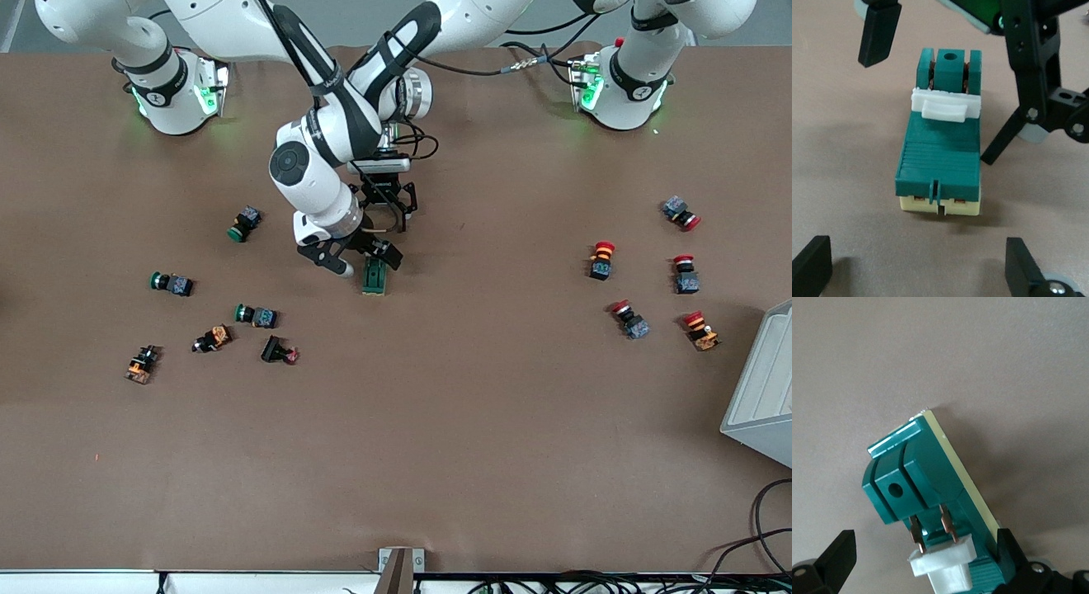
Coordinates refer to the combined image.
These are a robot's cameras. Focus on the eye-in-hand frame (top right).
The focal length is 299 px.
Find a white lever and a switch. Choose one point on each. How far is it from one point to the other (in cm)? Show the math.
White lever: pixel (946, 108), depth ~ 15.7 cm
Switch: pixel (941, 156), depth ~ 15.9 cm
Difference across the image ~ 2.6 cm
Depth difference = 15.9 - 15.7 = 0.2 cm
Total distance = sqrt(difference across the image**2 + depth difference**2) = sqrt(2.6**2 + 0.2**2) = 2.6 cm
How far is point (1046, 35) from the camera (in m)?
0.123
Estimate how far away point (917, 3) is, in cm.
37.8
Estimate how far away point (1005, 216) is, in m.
0.167
